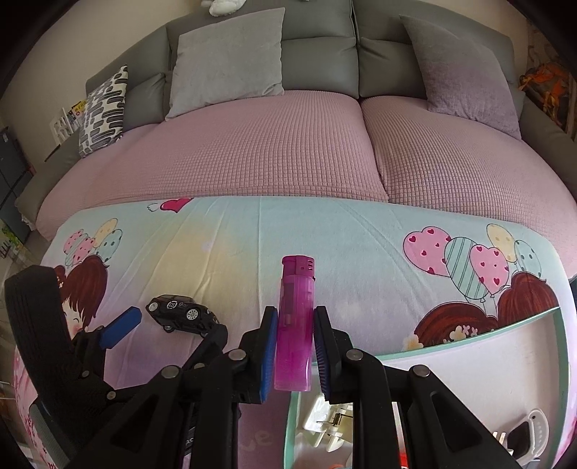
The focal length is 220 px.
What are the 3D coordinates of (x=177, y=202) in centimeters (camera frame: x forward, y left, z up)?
(28.7, 16.8, 7.7)

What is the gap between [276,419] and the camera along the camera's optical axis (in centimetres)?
13.3

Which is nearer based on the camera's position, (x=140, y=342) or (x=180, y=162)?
(x=140, y=342)

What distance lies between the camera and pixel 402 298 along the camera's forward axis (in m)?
0.173

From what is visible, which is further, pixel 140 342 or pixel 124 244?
pixel 124 244

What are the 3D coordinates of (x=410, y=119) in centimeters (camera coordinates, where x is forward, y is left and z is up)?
(38.5, -26.9, 31.0)

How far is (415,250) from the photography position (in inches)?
7.73

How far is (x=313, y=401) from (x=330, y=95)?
717mm

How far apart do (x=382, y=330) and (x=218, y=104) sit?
677mm

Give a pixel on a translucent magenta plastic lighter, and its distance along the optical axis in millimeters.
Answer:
(294, 325), 115 millimeters

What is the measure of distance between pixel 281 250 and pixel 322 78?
0.659m

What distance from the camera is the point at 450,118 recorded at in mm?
381

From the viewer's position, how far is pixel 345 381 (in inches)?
2.74

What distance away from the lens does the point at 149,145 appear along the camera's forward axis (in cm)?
44.8

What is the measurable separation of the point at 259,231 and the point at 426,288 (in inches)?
6.90

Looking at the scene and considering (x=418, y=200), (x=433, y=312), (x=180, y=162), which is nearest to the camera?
(x=433, y=312)

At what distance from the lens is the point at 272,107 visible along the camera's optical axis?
44.5cm

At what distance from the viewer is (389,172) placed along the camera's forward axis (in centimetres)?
32.3
